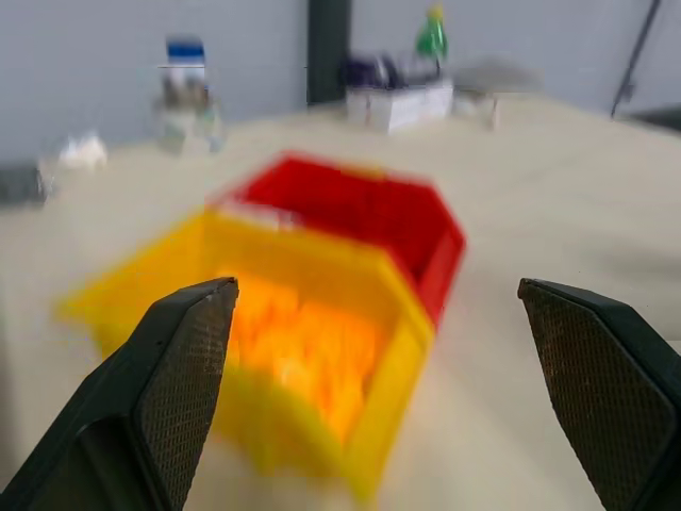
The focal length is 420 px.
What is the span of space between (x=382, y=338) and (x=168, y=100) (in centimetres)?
43.6

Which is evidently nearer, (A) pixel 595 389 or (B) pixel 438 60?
(A) pixel 595 389

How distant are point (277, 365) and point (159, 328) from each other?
0.559 feet

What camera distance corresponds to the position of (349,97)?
0.658m

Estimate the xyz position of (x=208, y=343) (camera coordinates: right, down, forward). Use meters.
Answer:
(-0.026, 0.017, 0.082)

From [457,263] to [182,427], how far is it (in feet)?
0.950

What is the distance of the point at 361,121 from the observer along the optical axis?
680mm

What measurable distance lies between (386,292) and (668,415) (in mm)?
184

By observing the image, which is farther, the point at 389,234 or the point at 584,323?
the point at 389,234

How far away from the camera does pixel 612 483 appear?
0.068 m

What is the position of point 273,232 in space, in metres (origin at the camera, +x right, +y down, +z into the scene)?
(-0.040, -0.015, 0.257)

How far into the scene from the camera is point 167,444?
64 millimetres

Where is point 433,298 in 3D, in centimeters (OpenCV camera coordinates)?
(6.7, 2.9, 30.0)

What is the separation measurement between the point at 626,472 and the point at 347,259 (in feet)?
0.607

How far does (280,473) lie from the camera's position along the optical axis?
0.208 m

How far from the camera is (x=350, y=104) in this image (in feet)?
2.214

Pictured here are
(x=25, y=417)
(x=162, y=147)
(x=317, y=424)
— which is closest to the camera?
(x=317, y=424)

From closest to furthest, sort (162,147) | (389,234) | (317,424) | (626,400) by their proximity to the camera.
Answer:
1. (626,400)
2. (317,424)
3. (389,234)
4. (162,147)

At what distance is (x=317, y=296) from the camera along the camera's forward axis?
0.859ft

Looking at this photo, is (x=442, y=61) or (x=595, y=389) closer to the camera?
(x=595, y=389)

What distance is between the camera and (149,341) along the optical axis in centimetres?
6.8

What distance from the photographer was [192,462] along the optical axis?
7.2 centimetres
